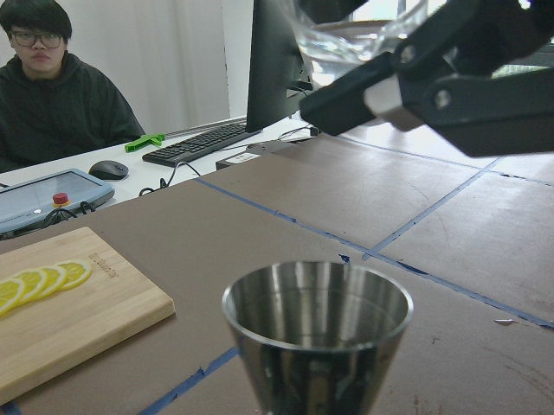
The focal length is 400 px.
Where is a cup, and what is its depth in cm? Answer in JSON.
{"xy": [318, 328], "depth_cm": 15.4}
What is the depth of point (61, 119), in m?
1.47
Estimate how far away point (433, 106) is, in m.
0.11
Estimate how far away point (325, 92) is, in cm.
13.8
